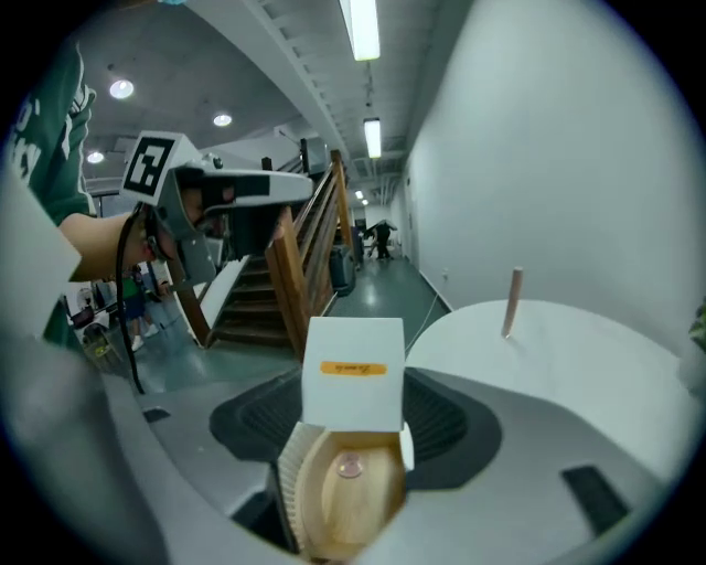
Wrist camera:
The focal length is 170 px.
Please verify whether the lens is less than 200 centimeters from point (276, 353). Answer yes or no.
yes
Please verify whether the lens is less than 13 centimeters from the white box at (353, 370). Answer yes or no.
yes
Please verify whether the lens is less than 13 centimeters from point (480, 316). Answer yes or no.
no
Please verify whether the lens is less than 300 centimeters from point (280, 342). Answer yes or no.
yes
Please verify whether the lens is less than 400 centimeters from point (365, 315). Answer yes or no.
yes
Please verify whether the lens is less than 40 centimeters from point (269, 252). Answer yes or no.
no
